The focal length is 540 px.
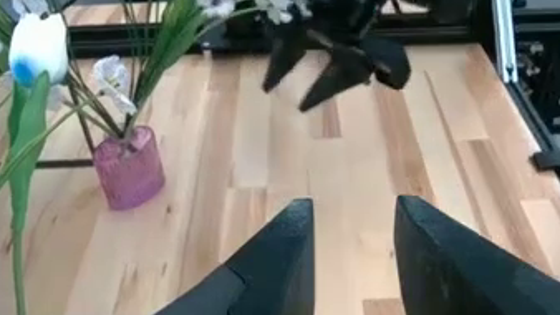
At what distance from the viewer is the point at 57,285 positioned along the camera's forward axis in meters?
0.514

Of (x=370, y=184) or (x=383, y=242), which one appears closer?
(x=383, y=242)

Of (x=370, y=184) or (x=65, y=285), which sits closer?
(x=65, y=285)

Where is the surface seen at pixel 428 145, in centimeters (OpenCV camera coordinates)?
(17.7, -1.5, 63.1)

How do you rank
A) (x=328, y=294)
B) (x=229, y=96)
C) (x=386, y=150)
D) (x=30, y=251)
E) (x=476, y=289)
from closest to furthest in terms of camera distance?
(x=476, y=289) < (x=328, y=294) < (x=30, y=251) < (x=386, y=150) < (x=229, y=96)

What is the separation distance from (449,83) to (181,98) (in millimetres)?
369

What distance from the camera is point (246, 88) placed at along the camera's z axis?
2.448ft

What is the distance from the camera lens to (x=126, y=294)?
50.3 cm

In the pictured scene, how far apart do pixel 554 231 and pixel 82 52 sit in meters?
0.697

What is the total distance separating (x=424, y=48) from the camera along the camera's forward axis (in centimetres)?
79.9

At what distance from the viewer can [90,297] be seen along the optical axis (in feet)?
1.647

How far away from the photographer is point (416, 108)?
2.255ft

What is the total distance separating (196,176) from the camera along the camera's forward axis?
0.616 m

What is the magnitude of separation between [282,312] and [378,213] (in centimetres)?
50.6

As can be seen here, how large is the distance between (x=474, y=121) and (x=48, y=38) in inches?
19.86

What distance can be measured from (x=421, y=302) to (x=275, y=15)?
50.4cm

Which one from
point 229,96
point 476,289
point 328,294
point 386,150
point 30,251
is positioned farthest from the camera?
point 229,96

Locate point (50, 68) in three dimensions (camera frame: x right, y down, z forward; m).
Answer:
(-0.144, -0.056, 0.342)

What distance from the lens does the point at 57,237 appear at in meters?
0.558

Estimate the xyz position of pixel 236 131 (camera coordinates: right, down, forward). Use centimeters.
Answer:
(-5.3, -3.3, 67.2)

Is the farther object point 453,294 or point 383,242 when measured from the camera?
point 383,242

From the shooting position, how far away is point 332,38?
1.793 feet

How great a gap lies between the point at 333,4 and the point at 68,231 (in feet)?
1.158
